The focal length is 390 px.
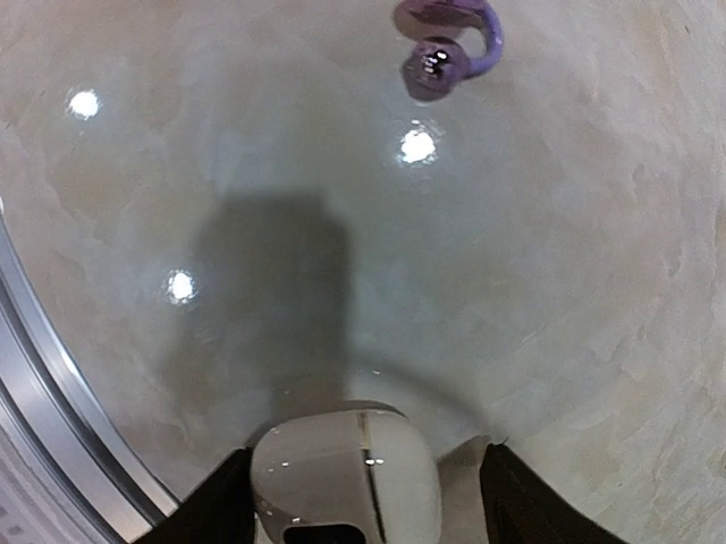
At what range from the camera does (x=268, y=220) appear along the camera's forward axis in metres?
0.086

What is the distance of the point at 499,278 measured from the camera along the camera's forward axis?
0.090 m

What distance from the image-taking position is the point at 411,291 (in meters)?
0.090

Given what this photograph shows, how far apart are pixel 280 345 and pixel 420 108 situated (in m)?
0.065

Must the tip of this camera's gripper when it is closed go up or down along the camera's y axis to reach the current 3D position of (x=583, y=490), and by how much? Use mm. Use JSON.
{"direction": "down", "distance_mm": 22}

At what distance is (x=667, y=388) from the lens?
9.9 centimetres

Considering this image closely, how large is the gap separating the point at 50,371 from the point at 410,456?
0.351 feet

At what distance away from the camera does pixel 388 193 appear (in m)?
0.086

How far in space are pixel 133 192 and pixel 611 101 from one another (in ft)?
0.423

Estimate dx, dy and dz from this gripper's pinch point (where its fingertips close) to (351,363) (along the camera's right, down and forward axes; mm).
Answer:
(-4, -30, -2)

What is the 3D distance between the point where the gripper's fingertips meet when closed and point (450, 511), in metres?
0.033

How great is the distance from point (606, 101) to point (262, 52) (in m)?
0.091

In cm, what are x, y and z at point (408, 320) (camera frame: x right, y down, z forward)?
(1.0, 1.2, 9.0)

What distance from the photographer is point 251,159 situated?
0.274 feet

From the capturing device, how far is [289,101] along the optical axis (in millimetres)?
82

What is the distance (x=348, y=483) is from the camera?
0.076 metres

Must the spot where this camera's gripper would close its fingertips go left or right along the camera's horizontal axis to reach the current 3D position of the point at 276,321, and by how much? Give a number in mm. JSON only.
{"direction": "left", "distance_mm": 22}

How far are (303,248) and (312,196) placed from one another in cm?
1.2

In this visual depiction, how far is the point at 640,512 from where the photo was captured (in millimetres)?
108

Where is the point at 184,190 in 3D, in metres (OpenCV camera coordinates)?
(-0.043, -0.019, 0.084)

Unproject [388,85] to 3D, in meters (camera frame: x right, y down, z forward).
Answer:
(0.006, -0.043, 0.083)

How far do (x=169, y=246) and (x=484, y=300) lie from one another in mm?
78
